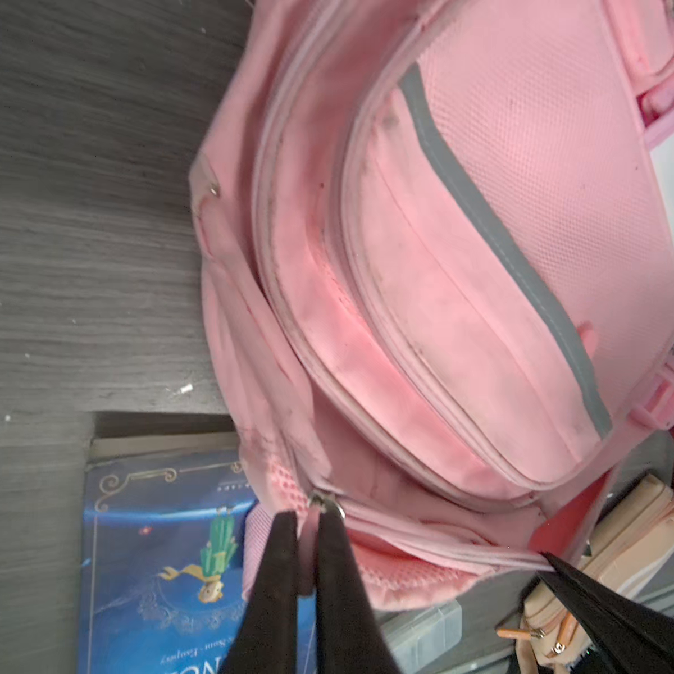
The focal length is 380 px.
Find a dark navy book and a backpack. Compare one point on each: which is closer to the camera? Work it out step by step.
Dark navy book: at (168, 504), depth ≈ 17.8 cm
Backpack: at (501, 190), depth ≈ 14.6 cm
Comparison: 14.6 < 17.8
Closer: backpack
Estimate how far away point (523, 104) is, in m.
0.14
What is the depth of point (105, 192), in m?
0.15
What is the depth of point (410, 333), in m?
0.14
